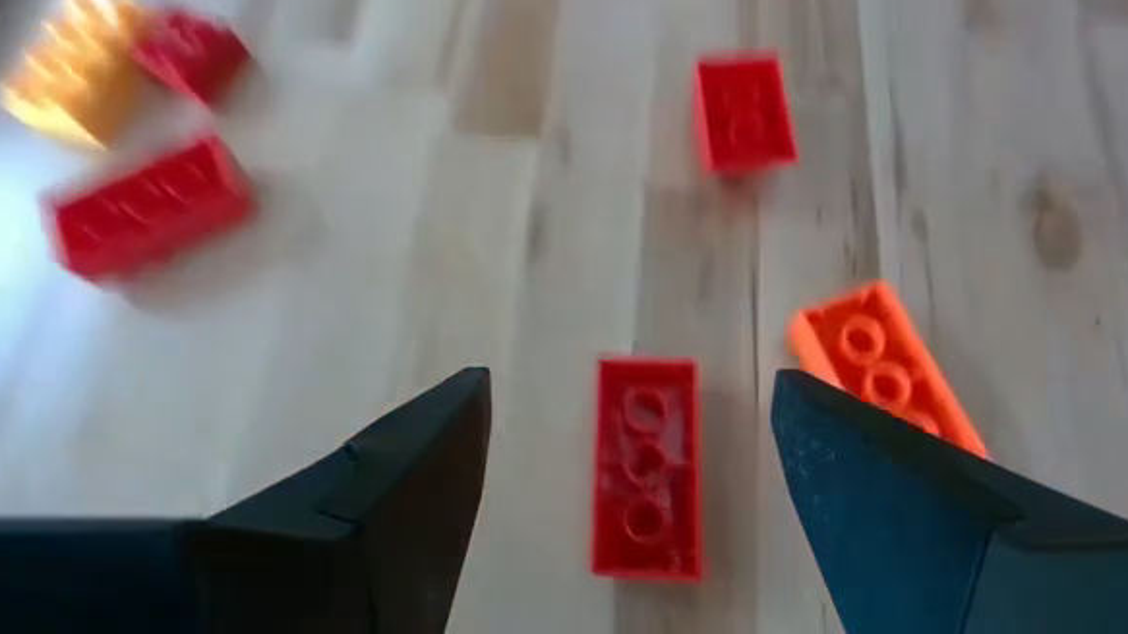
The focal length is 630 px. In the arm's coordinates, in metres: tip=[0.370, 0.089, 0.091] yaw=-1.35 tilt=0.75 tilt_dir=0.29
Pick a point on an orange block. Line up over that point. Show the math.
Orange block: pixel (68, 91)
Going straight down, the gripper lands at: (640, 467)
Offset right in the picture ≈ -0.227 m
Offset up in the picture ≈ 0.149 m
Picture right, in the arm's axes = (cos(yaw), sin(yaw)) = (cos(-1.35), sin(-1.35)) = (0.219, -0.976)
Picture up, in the arm's axes = (-sin(yaw), cos(yaw)) = (0.976, 0.219)
Move = offset right * picture right + offset up * picture up = -0.227 * (0.219, -0.976) + 0.149 * (0.976, 0.219) = (0.096, 0.254) m
Goal = tip + move = (0.370, 0.089) + (0.096, 0.254) = (0.466, 0.343) m
Distance to move = sqrt(0.096^2 + 0.254^2) = 0.272 m
Lined up to begin with (within 0.02 m)? 0.272 >= 0.02, so no
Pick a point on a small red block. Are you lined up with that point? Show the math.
Small red block: pixel (743, 120)
Going straight down, the gripper lands at: (640, 467)
Offset right in the picture ≈ 0.042 m
Offset up in the picture ≈ 0.125 m
Picture right, in the arm's axes = (cos(yaw), sin(yaw)) = (cos(-1.35), sin(-1.35)) = (0.219, -0.976)
Picture up, in the arm's axes = (-sin(yaw), cos(yaw)) = (0.976, 0.219)
Move = offset right * picture right + offset up * picture up = 0.042 * (0.219, -0.976) + 0.125 * (0.976, 0.219) = (0.131, -0.014) m
Goal = tip + move = (0.370, 0.089) + (0.131, -0.014) = (0.501, 0.075) m
Distance to move = sqrt(0.131^2 + (-0.014)^2) = 0.132 m
Lined up (within 0.02 m)? 0.132 >= 0.02, so no
